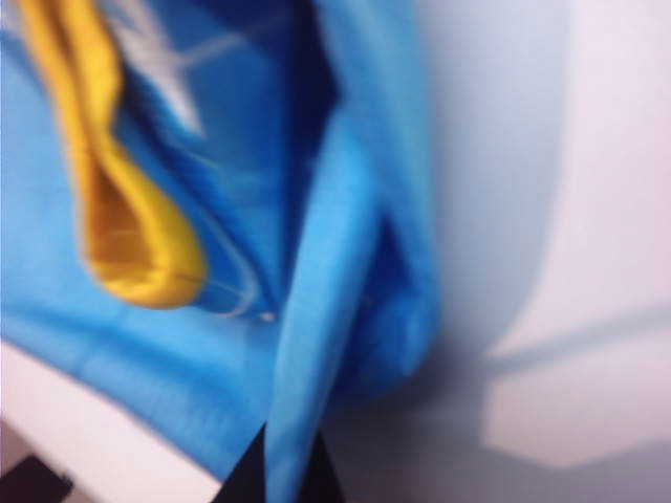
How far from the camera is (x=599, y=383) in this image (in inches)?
3.21

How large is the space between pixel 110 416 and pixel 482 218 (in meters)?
0.161

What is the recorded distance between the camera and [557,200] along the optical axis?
3.22 inches

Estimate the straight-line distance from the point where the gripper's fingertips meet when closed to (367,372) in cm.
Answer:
2.0

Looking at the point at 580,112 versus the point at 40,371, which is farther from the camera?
the point at 40,371

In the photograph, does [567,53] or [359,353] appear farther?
[359,353]

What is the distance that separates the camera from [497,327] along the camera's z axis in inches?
3.56

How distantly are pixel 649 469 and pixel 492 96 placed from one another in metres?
0.068

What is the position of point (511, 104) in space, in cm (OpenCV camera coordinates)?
(3.0, -2.6, 8.4)

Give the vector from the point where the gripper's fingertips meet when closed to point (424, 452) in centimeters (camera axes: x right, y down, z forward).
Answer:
(2.7, 0.6, 0.8)

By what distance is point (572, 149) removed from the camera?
7.9cm

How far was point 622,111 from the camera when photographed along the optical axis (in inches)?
2.94

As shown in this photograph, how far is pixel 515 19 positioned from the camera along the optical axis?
0.082 m

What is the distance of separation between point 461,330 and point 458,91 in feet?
0.150

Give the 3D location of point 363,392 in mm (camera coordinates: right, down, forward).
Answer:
(5, 32, 106)

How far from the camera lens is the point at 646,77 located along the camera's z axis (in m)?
0.072

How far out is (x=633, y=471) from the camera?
8.0cm

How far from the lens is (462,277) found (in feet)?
0.305

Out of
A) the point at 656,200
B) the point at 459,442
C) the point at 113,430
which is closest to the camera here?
the point at 656,200

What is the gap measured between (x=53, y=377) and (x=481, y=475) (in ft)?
0.605

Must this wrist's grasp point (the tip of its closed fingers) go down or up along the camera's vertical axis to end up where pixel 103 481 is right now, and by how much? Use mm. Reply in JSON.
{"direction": "down", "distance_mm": 55}

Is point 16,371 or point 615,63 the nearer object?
point 615,63

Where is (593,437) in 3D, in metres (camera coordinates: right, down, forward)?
(0.044, 0.033, 0.083)

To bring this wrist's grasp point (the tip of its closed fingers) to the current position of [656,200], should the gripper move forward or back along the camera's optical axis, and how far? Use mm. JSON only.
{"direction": "back", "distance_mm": 22}

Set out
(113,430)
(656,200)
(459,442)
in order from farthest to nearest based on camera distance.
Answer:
(113,430)
(459,442)
(656,200)

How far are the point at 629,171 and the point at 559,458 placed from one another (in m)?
0.052
